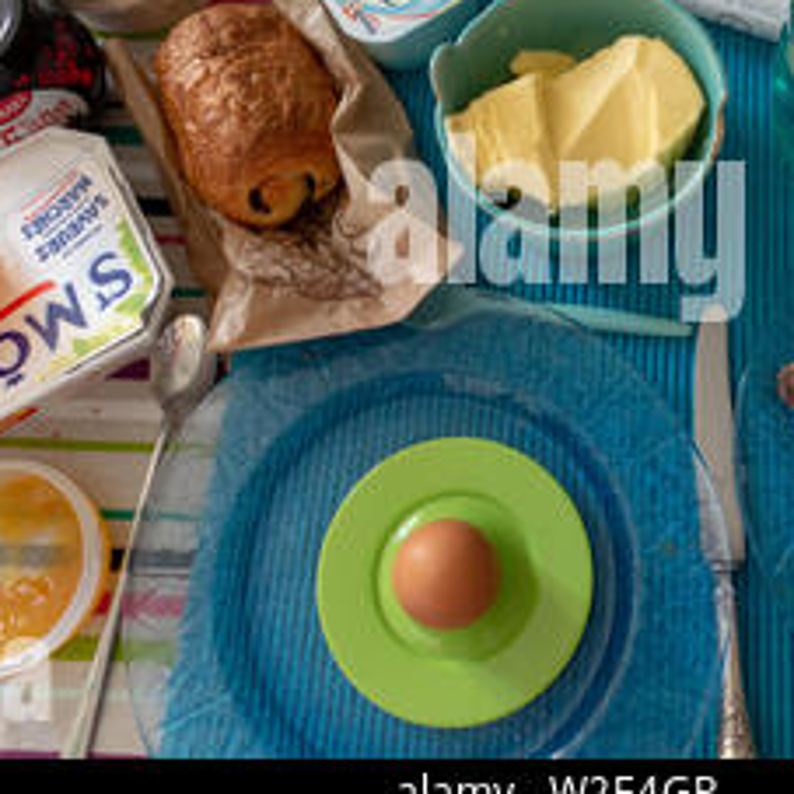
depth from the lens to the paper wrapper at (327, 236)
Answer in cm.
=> The paper wrapper at (327, 236) sits about 50.4 centimetres away.
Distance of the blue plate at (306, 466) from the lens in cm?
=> Depth: 47.1 centimetres.
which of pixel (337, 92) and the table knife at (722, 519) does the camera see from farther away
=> Pixel (337, 92) is farther.
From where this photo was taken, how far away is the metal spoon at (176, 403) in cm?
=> 48.7 centimetres.
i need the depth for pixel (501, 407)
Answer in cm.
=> The camera is 48.1 centimetres from pixel (501, 407).
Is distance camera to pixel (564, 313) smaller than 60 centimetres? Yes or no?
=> yes
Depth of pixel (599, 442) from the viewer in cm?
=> The depth is 46.8 centimetres.
